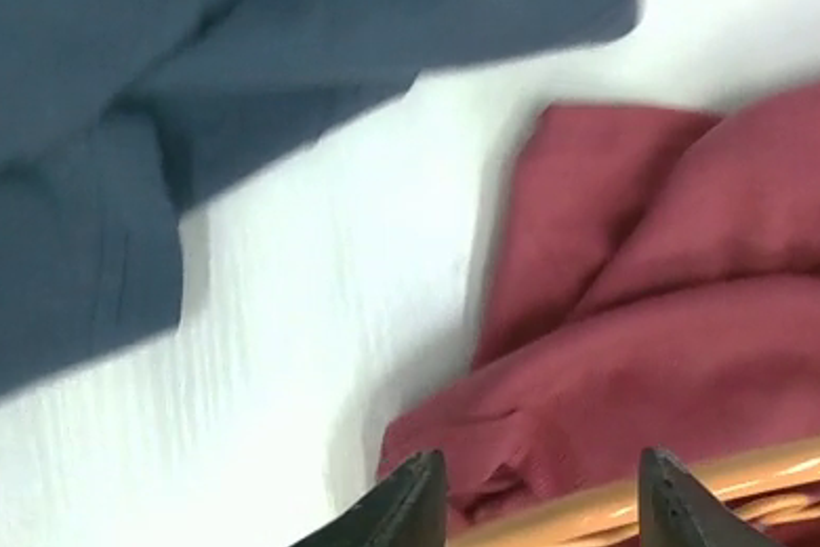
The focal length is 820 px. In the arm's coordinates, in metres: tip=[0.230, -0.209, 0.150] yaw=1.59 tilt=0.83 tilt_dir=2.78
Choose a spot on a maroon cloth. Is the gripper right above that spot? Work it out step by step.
Maroon cloth: at (797, 266)
Spot straight below the gripper: (388, 377)
Gap right in the picture: about 0.145 m
Gap up in the picture: about 0.036 m
Picture right, in the arm's axes = (cos(yaw), sin(yaw)) = (cos(1.59), sin(1.59)) = (-0.019, 1.000)
Picture up, in the arm's axes = (-sin(yaw), cos(yaw)) = (-1.000, -0.019)
Move = gap right * picture right + gap up * picture up = 0.145 * (-0.019, 1.000) + 0.036 * (-1.000, -0.019) = (-0.039, 0.144) m
Target = tip + move = (0.230, -0.209) + (-0.039, 0.144) = (0.191, -0.065) m
Distance to move = sqrt((-0.039)^2 + 0.144^2) = 0.149 m
Lined up (within 0.02 m)? 0.149 >= 0.02, so no
